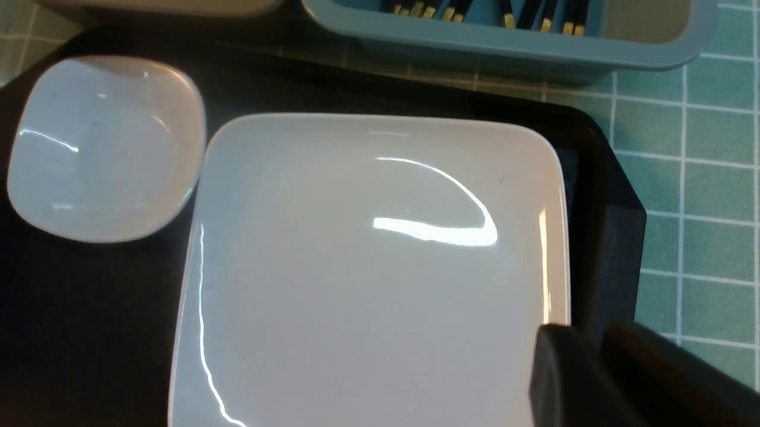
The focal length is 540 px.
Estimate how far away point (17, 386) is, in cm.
34.9
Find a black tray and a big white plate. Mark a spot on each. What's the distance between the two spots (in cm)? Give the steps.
Black tray: at (88, 294), depth ≈ 35.8 cm
Big white plate: at (376, 283), depth ≈ 35.4 cm
Offset across the image ≈ 19.1 cm
Depth offset = 35.8 − 35.4 = 0.4 cm
Total distance = √(offset across the image² + depth offset²) = √(19.1² + 0.4²) = 19.1 cm
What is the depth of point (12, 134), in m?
0.366
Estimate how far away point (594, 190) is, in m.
0.352
